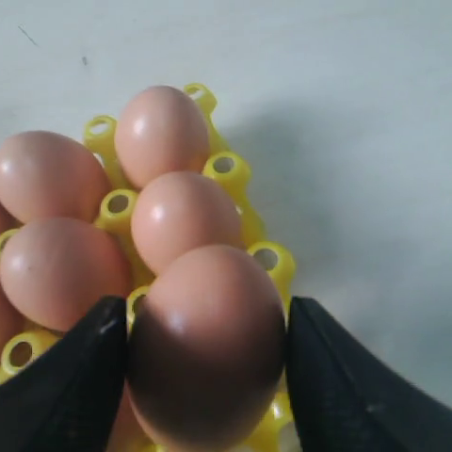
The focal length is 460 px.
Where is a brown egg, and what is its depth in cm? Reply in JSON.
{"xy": [206, 343], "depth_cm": 10.4}
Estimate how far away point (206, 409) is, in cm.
10.4
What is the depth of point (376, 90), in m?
0.258
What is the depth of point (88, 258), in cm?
17.0
